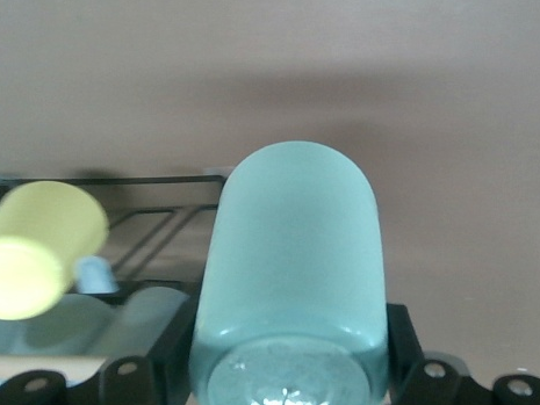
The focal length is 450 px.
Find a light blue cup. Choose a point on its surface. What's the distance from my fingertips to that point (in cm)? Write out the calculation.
Where the fingertips would meet: pixel (297, 325), depth ≈ 16.4 cm
Light blue cup: pixel (289, 356), depth ≈ 11.8 cm
Forward = object depth - fingertip depth = 11.8 - 16.4 = -4.6 cm
Right of the fingertips ≈ 0.1 cm
Down from the fingertips ≈ -0.8 cm
Distance = sqrt(forward^2 + right^2 + down^2) = sqrt((-4.6)^2 + 0.1^2 + (-0.8)^2) = 4.7 cm
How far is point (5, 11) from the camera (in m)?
0.376
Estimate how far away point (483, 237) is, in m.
0.412
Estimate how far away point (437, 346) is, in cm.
44.9
